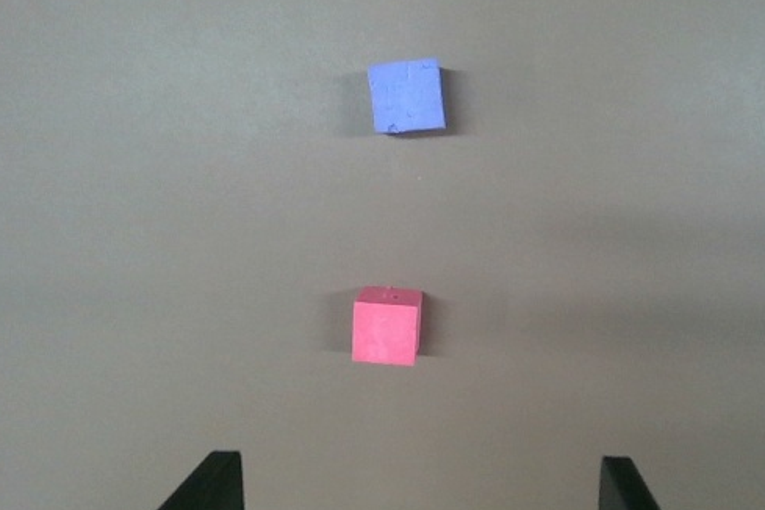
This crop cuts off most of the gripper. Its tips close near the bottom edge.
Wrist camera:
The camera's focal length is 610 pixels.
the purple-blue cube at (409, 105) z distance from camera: 0.532 m
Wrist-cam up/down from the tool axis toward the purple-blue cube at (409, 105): up
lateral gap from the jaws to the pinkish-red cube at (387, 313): 0.059 m left
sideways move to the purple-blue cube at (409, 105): 0.035 m left
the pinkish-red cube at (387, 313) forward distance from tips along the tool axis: 0.403 m
